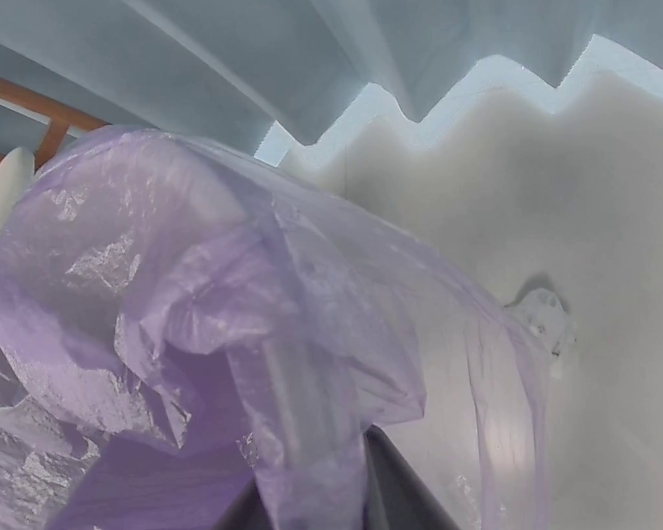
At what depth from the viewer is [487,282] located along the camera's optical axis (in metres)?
0.451

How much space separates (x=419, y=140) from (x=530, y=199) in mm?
204

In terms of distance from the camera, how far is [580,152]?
16.08 inches

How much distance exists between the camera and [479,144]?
19.10 inches

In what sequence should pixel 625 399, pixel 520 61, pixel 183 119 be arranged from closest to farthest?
pixel 625 399 → pixel 520 61 → pixel 183 119

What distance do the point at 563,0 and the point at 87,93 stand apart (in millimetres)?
674

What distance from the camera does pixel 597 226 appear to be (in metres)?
0.385

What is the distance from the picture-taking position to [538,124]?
0.444 metres

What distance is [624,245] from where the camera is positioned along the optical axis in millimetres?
364

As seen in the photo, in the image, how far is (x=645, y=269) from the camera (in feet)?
1.132

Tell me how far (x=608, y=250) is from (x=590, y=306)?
8.1 centimetres

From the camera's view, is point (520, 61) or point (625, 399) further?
point (520, 61)

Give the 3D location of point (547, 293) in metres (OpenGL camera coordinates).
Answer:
(0.289, -0.038, -0.401)

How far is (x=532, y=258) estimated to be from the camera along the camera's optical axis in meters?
0.424

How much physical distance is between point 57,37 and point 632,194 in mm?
820

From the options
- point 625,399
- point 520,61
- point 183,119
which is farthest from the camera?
point 183,119

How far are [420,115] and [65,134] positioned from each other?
21.97 inches

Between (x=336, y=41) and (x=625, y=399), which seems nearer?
(x=625, y=399)

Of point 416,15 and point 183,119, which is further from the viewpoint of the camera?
point 183,119

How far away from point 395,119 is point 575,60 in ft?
1.018

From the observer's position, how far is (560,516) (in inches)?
13.61

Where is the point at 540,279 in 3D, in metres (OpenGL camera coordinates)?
(0.286, -0.020, -0.414)

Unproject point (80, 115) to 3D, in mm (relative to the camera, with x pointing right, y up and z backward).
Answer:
(-381, 227, -412)
